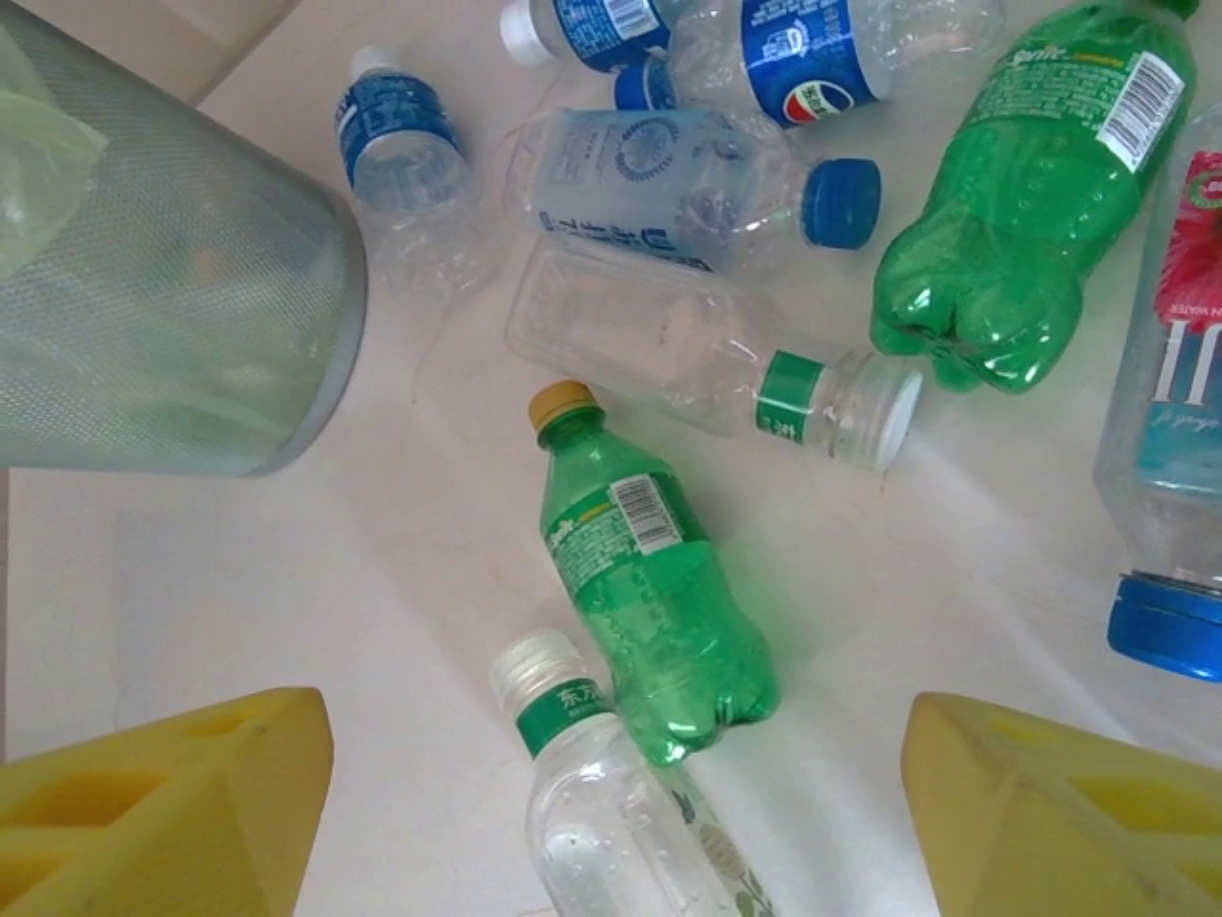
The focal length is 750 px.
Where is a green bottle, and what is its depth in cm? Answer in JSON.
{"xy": [690, 660], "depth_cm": 26.3}
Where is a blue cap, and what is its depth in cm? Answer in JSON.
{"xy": [1165, 625], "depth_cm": 20.2}
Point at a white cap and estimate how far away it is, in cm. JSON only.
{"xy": [520, 37], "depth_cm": 36.6}
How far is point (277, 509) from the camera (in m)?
0.492
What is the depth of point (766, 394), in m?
0.275
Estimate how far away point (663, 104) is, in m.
0.316
